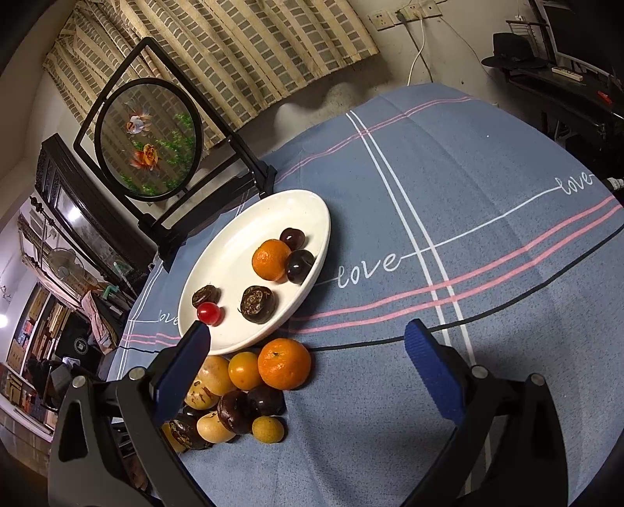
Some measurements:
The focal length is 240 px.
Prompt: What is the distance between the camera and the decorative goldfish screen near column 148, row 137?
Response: The depth is 0.384m.

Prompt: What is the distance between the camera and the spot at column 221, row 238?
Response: The depth is 0.393m.

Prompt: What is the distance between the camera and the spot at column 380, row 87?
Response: The depth is 0.819m.

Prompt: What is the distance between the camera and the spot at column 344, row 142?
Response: The depth is 0.399m.

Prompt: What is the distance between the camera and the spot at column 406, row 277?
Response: The depth is 0.187m.

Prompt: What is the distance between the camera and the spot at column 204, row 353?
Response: The depth is 0.096m.

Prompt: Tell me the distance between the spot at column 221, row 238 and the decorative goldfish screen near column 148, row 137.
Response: It comes to 0.297m.

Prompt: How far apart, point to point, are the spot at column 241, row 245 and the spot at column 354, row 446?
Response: Around 0.321m.

